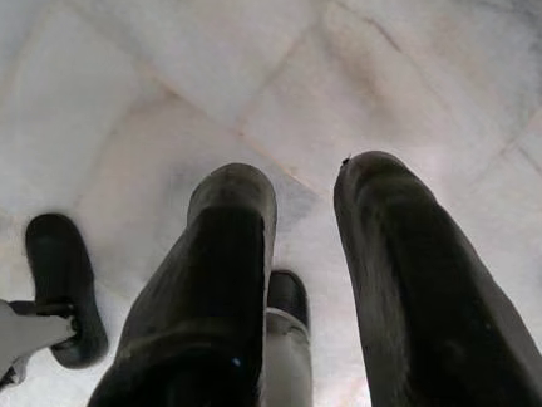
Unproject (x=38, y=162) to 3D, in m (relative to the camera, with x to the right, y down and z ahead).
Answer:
(-0.289, -0.050, 0.654)

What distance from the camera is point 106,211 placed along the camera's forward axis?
0.647 meters

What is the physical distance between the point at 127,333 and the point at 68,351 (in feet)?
1.956

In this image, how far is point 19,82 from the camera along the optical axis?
0.653m

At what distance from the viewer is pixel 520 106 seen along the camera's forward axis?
623 millimetres

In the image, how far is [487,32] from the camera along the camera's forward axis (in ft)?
2.051

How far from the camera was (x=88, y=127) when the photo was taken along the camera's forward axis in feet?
2.127

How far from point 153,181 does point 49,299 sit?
186mm

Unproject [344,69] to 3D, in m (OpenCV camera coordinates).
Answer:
(0.089, -0.161, 0.632)

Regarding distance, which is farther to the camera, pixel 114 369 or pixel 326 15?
pixel 326 15

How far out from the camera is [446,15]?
0.628 meters

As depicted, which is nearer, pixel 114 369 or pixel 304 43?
pixel 114 369

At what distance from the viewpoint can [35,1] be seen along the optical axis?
0.651 meters

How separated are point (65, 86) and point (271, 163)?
0.270 meters

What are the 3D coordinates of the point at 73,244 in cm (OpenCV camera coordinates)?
(-24.3, 5.1, 64.0)

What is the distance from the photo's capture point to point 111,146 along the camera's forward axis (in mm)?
647

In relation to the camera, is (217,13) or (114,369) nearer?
(114,369)

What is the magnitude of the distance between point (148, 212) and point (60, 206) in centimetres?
11.1

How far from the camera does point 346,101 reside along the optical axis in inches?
24.86

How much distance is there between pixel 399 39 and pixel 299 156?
0.186 metres

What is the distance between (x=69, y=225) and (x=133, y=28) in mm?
254
